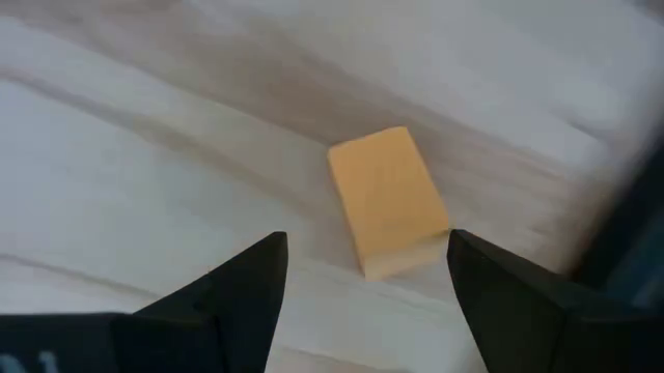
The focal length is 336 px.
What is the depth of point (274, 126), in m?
0.12
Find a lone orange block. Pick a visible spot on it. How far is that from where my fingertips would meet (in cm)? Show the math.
Where the fingertips would meet: at (369, 245), depth ≈ 10.9 cm
Lone orange block: at (389, 196), depth ≈ 11.4 cm
Forward = object depth - fingertip depth = 11.4 - 10.9 = 0.5 cm
Right of the fingertips ≈ 0.7 cm
Down from the fingertips ≈ -1.5 cm
Straight-line distance = √(forward² + right² + down²) = √(0.5² + 0.7² + (-1.5)²) = 1.7 cm
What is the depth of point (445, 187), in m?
0.13
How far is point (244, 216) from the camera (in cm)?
12.7
